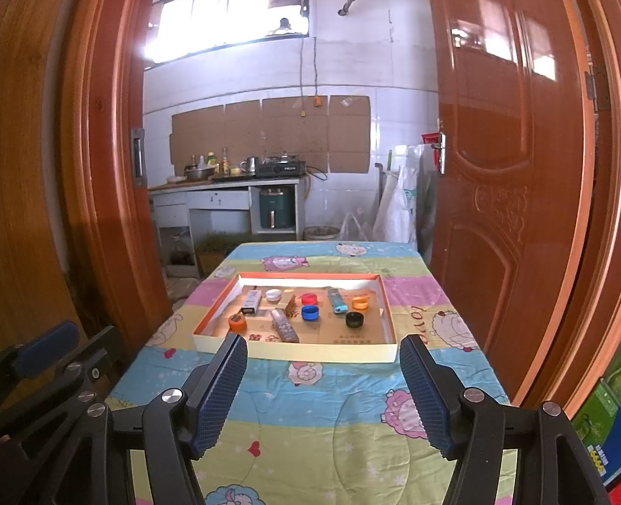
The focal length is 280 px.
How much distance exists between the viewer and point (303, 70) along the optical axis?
2020 mm

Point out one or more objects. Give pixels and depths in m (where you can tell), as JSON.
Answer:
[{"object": "shallow cardboard tray", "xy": [294, 352], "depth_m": 0.373}, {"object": "kitchen counter", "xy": [230, 184], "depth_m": 1.843}, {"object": "clear lighter", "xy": [284, 331]}, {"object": "colourful cartoon-sheep cloth", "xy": [331, 409], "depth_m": 0.294}, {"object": "blue lighter", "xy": [337, 301], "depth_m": 0.496}]

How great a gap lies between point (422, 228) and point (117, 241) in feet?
5.786

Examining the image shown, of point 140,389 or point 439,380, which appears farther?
point 140,389

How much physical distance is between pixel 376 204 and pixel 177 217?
1.589m

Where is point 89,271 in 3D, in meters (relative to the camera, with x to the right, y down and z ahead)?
(-0.333, 0.024, 0.329)

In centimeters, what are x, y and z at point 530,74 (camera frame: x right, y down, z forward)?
(51.5, -43.6, 41.7)

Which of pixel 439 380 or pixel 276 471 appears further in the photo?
pixel 276 471

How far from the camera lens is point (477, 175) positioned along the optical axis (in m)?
0.795

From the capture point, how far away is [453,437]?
60 mm

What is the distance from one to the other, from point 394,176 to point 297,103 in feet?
3.462

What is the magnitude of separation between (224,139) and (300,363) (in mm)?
2334

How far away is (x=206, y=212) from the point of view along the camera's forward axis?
2186mm

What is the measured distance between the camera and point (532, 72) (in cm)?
40.7

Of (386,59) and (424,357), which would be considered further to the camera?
(386,59)

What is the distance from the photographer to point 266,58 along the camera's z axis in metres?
2.007

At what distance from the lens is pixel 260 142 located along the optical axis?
2.252 meters

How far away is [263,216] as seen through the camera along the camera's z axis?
6.705 ft
